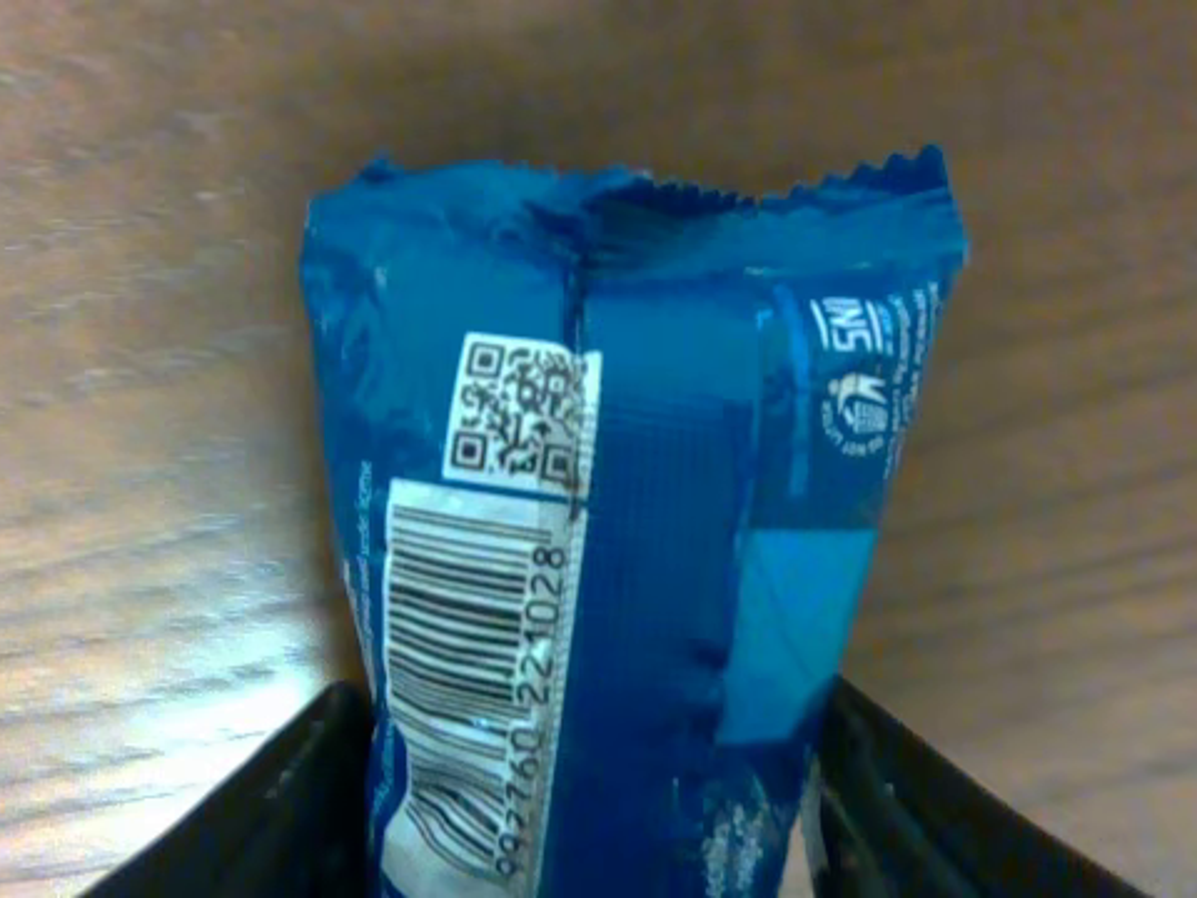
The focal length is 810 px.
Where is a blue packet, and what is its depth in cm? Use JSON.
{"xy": [622, 347], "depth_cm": 6.4}
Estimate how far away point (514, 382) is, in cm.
6.5
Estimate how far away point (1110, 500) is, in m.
0.10
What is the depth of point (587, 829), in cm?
7.2
